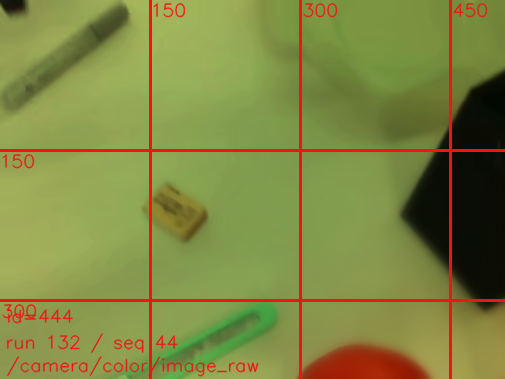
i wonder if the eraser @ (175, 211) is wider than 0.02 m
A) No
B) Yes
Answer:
B) Yes
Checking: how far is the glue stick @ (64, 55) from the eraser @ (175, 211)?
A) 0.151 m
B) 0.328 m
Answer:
A) 0.151 m
